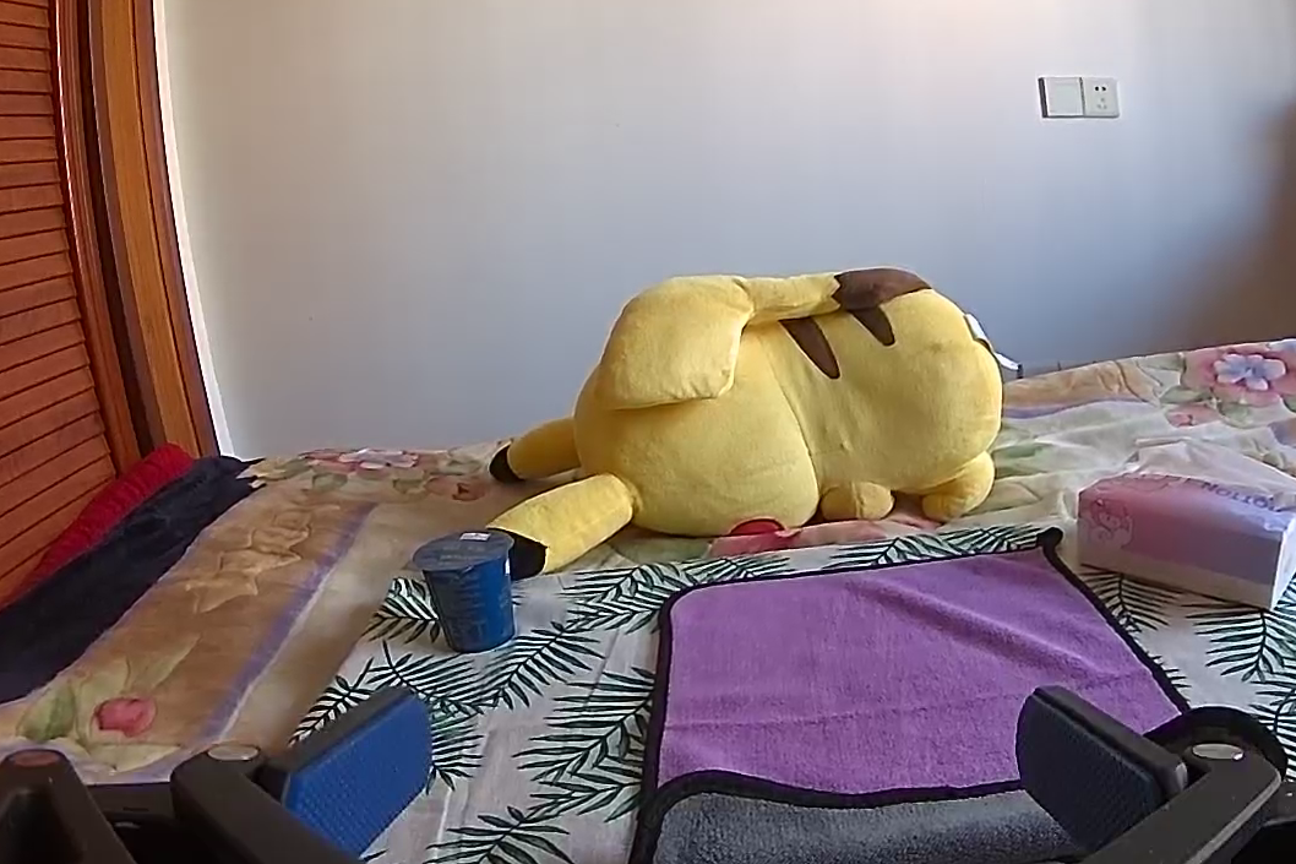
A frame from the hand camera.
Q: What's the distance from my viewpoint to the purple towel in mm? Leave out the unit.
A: 513
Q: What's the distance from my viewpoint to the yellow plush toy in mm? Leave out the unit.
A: 780
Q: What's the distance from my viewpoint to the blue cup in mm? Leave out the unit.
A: 572
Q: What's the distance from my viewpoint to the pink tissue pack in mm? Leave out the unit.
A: 551
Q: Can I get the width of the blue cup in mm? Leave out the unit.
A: 55
